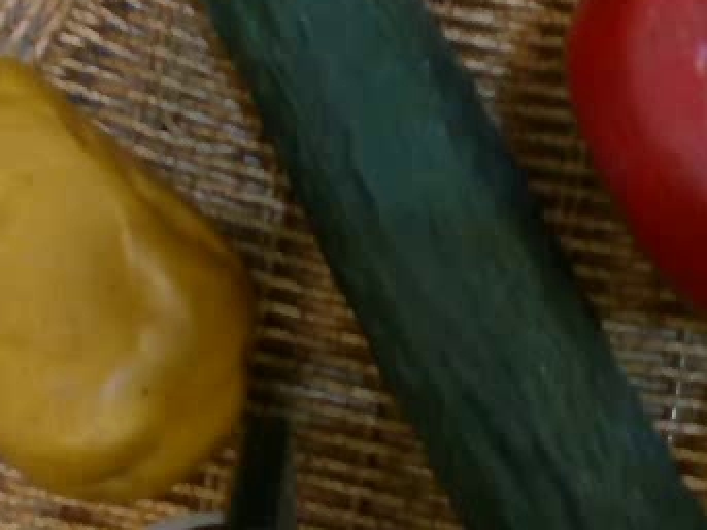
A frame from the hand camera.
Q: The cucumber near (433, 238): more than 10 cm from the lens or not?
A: yes
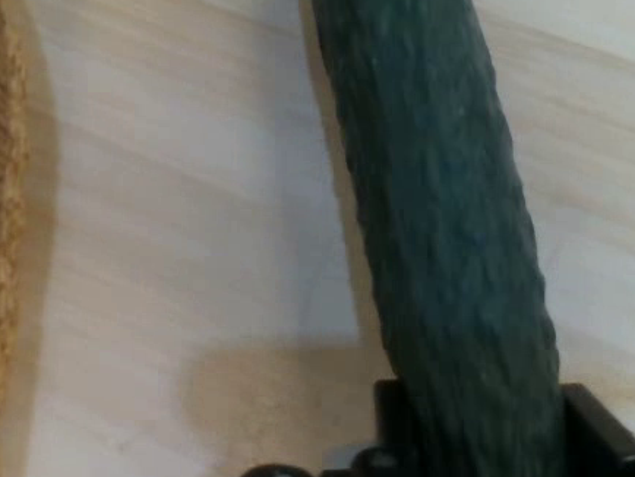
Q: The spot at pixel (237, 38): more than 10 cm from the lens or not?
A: yes
